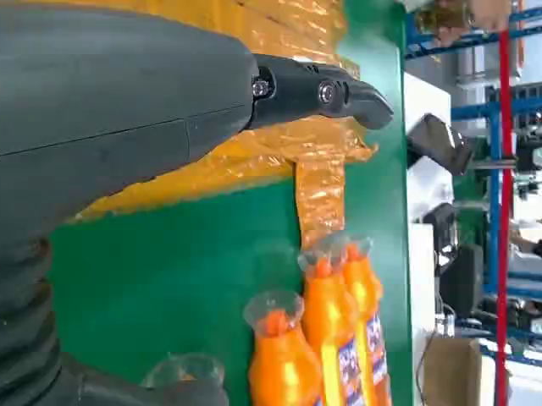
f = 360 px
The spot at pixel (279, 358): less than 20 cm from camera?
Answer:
no
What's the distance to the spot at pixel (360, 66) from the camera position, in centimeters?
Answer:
The depth is 61.3 cm.
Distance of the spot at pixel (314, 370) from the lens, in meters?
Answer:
I'd estimate 0.382 m.
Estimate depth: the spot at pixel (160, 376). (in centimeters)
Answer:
Looks like 31.2 cm.
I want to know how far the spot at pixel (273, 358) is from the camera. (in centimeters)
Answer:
Around 36.8 cm.
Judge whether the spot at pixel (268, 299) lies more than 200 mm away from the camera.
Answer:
yes
